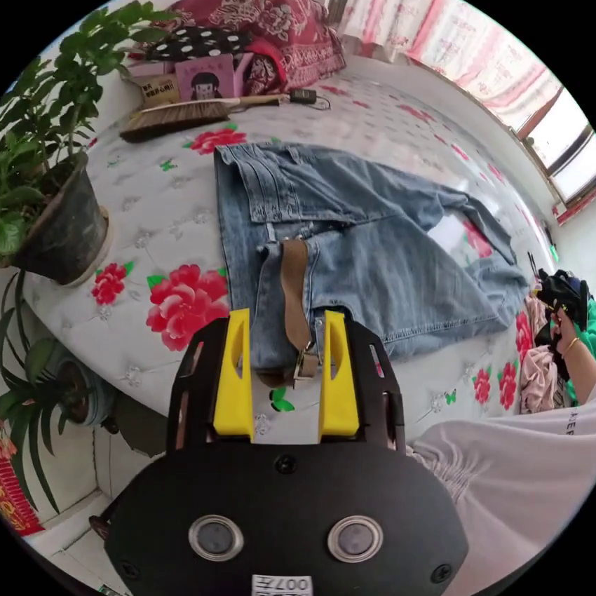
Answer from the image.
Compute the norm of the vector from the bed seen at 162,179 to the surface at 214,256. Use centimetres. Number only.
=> 32
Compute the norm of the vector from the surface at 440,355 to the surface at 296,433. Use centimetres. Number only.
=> 36
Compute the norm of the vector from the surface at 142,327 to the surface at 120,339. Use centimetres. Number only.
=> 6
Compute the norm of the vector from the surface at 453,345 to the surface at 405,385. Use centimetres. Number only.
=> 19
